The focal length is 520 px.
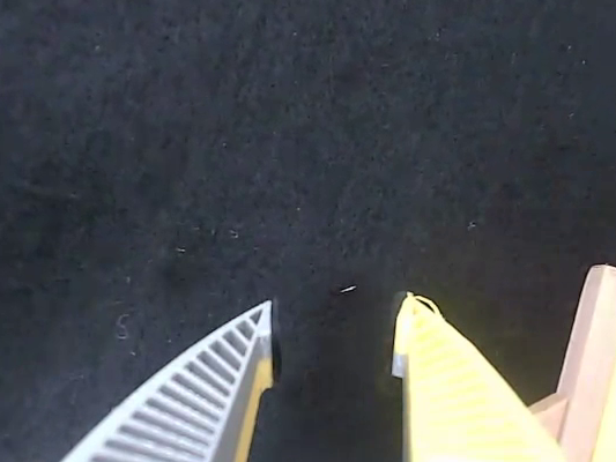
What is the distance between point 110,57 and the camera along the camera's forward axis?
0.145 metres

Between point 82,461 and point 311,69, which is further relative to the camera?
point 311,69

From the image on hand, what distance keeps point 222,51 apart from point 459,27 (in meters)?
0.068

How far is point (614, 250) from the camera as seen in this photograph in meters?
0.147

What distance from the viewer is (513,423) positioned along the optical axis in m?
0.089

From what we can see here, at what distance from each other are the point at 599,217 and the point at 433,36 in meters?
0.069

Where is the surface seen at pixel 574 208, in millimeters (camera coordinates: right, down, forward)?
(75, -6, 148)

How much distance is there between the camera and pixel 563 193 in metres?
0.148

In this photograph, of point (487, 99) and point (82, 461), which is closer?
point (82, 461)

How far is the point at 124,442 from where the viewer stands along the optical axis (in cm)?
8.3

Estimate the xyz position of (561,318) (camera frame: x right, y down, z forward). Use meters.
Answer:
(0.069, 0.024, 0.144)

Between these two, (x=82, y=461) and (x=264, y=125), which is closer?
(x=82, y=461)

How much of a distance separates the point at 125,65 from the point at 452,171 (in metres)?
0.095

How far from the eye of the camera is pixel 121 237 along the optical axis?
13.9 cm

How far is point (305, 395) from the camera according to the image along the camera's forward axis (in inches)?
5.41

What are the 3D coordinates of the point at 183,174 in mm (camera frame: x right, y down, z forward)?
(-34, -15, 142)

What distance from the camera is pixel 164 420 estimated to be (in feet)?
0.288

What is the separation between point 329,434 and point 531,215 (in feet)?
0.266

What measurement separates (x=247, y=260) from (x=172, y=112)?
4.5cm

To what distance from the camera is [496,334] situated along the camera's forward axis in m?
0.142

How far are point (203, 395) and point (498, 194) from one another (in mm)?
97
